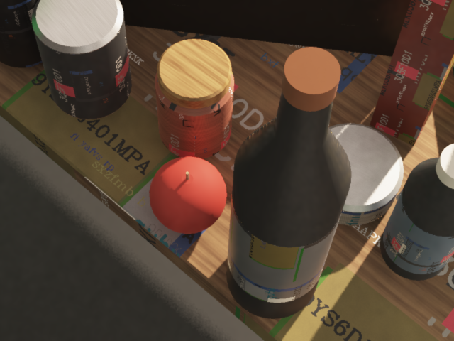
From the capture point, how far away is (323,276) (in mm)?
735

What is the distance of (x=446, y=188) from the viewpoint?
0.62 metres

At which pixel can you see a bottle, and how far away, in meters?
(288, 193), 0.536 meters

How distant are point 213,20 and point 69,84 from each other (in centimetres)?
15.9

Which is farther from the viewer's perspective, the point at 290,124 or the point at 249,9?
the point at 249,9

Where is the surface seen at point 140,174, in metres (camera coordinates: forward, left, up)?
(0.774, 0.075, -0.003)

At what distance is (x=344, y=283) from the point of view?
73.2 cm

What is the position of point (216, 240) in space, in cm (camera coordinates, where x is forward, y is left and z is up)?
(74.7, 0.9, -5.9)

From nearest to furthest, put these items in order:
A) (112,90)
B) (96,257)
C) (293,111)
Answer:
(293,111) < (112,90) < (96,257)

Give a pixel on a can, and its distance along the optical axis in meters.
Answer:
(84, 55), 0.706 meters

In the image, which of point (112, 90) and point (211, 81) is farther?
point (112, 90)

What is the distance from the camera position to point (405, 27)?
671 millimetres

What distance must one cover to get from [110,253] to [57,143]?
2.729ft

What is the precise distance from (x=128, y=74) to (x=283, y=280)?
0.25 m

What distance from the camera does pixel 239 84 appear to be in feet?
2.69

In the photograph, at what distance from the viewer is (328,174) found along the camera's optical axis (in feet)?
1.76

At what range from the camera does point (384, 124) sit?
0.79 m

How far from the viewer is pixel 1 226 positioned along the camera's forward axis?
1617mm

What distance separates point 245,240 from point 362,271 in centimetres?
17.0
